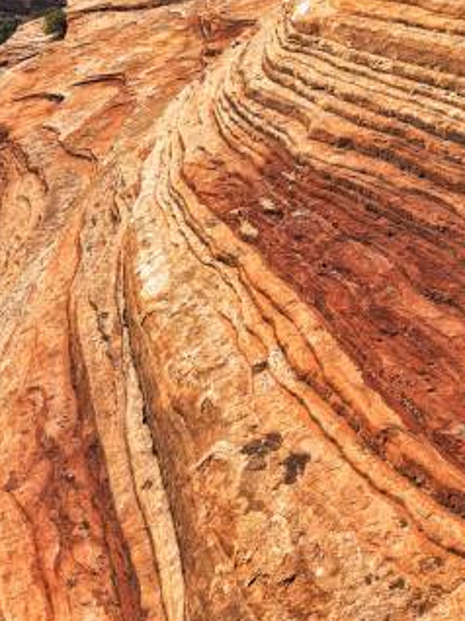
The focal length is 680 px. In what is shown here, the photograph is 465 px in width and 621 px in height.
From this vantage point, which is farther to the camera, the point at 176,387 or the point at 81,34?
the point at 81,34

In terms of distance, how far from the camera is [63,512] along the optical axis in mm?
5840

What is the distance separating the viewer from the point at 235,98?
28.9 ft

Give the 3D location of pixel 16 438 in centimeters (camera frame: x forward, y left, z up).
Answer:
(658, 211, -125)

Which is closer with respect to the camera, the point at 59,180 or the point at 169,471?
the point at 169,471

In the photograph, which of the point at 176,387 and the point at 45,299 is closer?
the point at 176,387

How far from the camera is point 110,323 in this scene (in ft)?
24.2

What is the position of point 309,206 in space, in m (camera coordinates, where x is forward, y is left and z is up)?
(6.87, -0.76, 1.06)

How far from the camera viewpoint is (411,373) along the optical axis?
534 centimetres

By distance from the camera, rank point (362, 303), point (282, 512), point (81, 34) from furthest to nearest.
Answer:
point (81, 34) → point (362, 303) → point (282, 512)

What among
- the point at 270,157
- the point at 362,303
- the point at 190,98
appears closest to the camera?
the point at 362,303

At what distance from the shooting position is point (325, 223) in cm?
664

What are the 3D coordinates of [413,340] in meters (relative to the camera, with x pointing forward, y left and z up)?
(5.52, -1.38, -0.22)

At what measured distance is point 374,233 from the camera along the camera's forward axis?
6.34 metres

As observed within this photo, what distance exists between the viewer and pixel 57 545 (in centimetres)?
562

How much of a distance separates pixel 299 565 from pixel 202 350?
6.97 ft

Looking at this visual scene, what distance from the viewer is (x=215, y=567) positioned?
4.93 metres

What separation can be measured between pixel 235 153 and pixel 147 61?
703cm

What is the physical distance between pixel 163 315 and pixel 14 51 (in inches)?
678

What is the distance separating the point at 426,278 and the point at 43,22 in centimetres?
1967

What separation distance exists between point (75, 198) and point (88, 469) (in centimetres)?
536

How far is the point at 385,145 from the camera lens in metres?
6.76

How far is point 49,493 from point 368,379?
2909mm
